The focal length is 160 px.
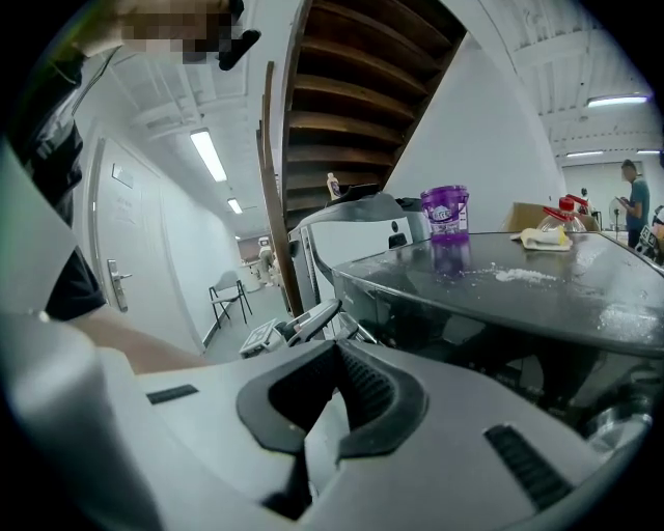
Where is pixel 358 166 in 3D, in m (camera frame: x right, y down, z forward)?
(0.243, -1.016, 1.469)

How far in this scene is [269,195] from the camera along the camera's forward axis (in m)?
1.498

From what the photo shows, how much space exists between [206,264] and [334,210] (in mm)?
2718

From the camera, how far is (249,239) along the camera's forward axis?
3821mm

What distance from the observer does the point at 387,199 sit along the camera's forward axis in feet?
2.278

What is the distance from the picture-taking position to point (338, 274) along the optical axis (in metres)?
0.349

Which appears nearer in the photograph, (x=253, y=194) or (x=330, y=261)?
(x=330, y=261)

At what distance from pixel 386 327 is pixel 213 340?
7.967ft

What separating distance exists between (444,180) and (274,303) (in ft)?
9.870

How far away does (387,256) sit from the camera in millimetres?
385

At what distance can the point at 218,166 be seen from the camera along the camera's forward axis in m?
1.675

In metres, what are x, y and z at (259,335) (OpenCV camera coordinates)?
(-0.128, 0.122, 0.241)

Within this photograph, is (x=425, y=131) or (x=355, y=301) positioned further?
(x=425, y=131)

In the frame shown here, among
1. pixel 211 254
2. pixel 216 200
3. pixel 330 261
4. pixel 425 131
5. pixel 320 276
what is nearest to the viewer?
pixel 330 261

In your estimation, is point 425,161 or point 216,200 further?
point 216,200

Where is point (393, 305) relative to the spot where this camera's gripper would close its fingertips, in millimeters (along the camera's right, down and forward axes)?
(79, -3, 76)

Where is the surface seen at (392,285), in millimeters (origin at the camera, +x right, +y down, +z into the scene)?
(75, 28, 197)

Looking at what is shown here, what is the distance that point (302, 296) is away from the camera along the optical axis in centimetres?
105.4

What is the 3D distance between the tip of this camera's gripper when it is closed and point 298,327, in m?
0.158

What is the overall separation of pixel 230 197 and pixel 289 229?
9.097 feet

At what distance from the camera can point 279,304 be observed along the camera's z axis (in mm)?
2666

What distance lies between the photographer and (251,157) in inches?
84.10

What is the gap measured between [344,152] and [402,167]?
25.64 inches

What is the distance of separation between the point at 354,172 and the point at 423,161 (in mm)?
731

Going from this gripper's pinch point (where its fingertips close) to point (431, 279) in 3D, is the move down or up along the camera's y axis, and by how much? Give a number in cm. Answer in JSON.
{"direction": "up", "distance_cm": 3.3}

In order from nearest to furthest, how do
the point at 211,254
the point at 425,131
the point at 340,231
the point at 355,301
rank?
1. the point at 355,301
2. the point at 340,231
3. the point at 425,131
4. the point at 211,254

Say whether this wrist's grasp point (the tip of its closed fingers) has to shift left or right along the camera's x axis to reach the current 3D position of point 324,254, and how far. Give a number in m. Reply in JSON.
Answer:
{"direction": "left", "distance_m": 0.042}
